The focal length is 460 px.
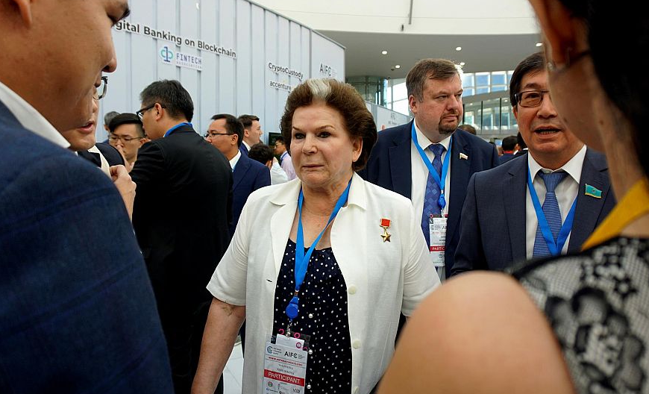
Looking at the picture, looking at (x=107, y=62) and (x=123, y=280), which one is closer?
(x=123, y=280)

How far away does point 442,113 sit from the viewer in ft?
10.7

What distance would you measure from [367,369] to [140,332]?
3.99ft

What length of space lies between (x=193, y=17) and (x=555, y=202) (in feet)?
19.4

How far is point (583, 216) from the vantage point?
6.46 feet

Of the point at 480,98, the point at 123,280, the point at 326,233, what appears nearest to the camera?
the point at 123,280

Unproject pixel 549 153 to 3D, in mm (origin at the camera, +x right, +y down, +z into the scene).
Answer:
(1025, -199, 2120)

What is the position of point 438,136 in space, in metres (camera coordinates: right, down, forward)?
(0.81, -0.43, 3.29)

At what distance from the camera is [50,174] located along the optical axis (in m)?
0.65

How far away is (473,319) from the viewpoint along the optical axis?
408mm

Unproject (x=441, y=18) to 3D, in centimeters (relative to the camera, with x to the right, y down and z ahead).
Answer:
(411, -629, 1635)

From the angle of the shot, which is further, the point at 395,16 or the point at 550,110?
the point at 395,16

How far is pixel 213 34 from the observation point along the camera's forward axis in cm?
697

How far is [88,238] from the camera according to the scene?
686mm

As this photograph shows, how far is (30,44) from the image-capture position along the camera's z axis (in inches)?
31.4

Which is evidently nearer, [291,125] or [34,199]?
[34,199]

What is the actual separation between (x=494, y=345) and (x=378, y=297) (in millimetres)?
1468

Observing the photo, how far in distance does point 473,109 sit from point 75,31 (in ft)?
79.9

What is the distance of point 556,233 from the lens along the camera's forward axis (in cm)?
206

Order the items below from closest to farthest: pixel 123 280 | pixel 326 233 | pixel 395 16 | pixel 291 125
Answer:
pixel 123 280
pixel 326 233
pixel 291 125
pixel 395 16

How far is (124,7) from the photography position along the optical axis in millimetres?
982

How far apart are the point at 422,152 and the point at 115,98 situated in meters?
3.91

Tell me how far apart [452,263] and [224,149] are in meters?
2.95
